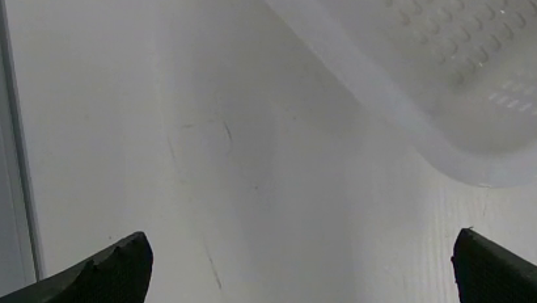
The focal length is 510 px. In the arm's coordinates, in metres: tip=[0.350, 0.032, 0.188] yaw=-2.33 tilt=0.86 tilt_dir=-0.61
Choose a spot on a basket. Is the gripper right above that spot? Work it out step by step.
Basket: at (498, 46)
Going straight down, the gripper lands at: (342, 197)
Gap right in the image ≈ 0.091 m
Gap up in the image ≈ 0.088 m
Image right, in the arm's axes = (cos(yaw), sin(yaw)) = (cos(-2.33), sin(-2.33)) = (-0.688, -0.725)
Image up, in the arm's axes = (-sin(yaw), cos(yaw)) = (0.725, -0.688)
Move = gap right × image right + gap up × image up = 0.091 × (-0.688, -0.725) + 0.088 × (0.725, -0.688) = (0.001, -0.127) m
New position = tip + move = (0.350, 0.032) + (0.001, -0.127) = (0.351, -0.095) m
Length of the move = √(0.001² + (-0.127)²) = 0.127 m
Lined up (within 0.02 m)? 0.127 ≥ 0.02, so no
